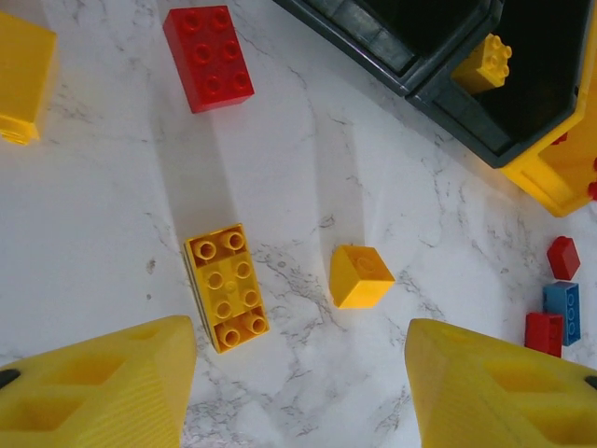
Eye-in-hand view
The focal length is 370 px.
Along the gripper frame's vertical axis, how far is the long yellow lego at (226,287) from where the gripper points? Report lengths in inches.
down: 2.0

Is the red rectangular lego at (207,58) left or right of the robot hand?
left

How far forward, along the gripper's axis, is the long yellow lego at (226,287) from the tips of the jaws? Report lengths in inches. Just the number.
3.2

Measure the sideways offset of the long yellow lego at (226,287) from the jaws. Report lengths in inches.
left: 1.6

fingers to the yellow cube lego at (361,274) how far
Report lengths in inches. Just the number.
5.5

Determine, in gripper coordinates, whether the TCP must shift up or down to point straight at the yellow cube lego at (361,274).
down

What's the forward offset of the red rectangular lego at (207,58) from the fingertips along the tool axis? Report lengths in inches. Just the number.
5.3

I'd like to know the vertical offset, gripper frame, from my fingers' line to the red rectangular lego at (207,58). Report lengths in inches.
up: 2.1

